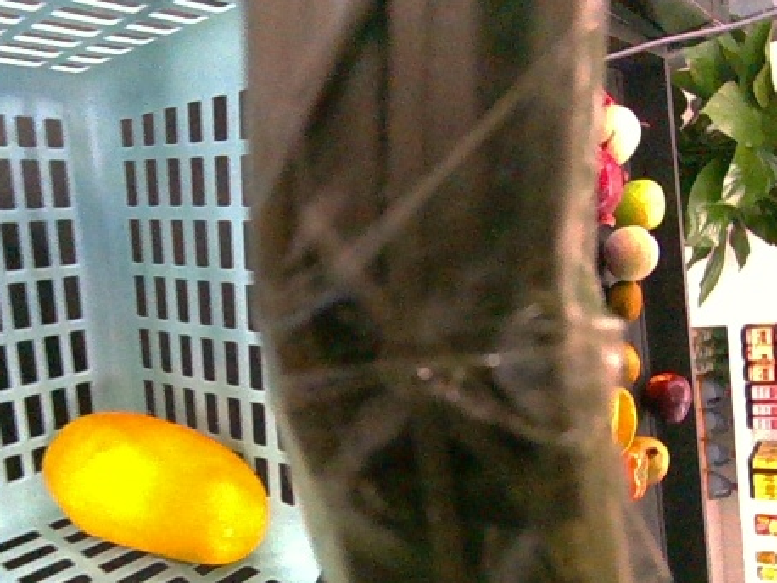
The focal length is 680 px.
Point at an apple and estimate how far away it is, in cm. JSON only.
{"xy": [665, 390], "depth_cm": 108.1}
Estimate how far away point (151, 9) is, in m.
0.259
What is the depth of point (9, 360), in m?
0.330
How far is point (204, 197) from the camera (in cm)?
31.0
